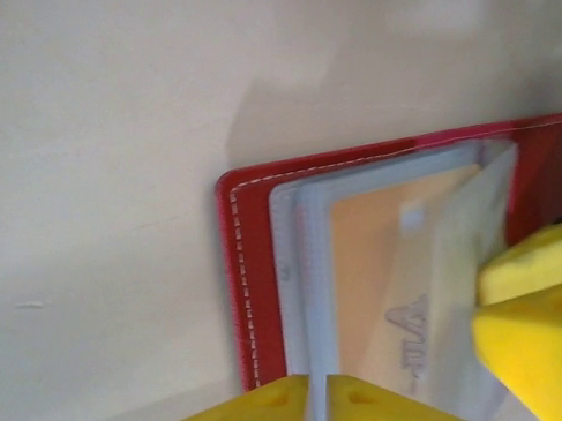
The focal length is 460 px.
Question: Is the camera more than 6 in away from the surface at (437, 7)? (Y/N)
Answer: N

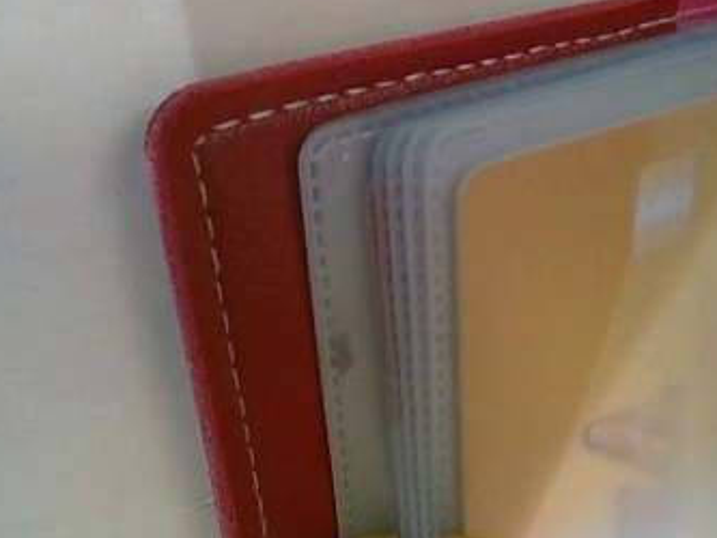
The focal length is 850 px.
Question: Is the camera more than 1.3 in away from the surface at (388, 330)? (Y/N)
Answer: Y

